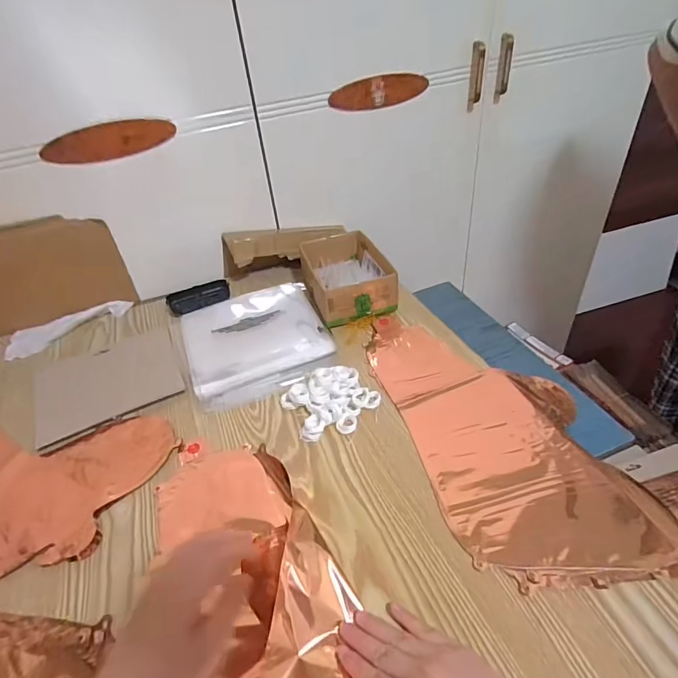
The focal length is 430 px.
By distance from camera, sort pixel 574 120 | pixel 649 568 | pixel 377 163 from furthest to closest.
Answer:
pixel 574 120 > pixel 377 163 > pixel 649 568

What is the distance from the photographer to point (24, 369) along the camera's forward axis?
69.5cm

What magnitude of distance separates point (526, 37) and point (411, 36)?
0.852 feet

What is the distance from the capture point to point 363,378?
609 millimetres

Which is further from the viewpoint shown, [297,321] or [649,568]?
[297,321]

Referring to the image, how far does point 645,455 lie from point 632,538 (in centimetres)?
38.5

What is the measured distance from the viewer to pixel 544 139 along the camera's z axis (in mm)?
1008

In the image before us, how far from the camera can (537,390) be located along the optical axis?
562 mm

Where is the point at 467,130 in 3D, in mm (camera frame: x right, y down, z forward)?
(272, -443, 916)

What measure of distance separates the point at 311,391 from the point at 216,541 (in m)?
0.280

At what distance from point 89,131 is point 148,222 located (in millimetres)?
259

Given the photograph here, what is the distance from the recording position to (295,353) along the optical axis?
2.125 ft

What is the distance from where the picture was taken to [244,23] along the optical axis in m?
0.670

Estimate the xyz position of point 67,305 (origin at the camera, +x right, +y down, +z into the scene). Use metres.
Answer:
(-0.494, -0.061, 0.784)

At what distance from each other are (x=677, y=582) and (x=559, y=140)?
3.134 feet

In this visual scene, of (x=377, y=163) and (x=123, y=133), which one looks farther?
(x=377, y=163)

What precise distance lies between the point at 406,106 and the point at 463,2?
0.631ft

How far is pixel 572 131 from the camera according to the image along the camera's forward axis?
39.40 inches

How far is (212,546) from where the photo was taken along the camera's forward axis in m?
0.304

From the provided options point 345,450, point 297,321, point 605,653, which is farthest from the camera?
point 297,321

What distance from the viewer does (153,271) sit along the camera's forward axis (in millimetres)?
944

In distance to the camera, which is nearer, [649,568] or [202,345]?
[649,568]

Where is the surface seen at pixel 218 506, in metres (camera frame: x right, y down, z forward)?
(-0.134, 0.187, 0.480)
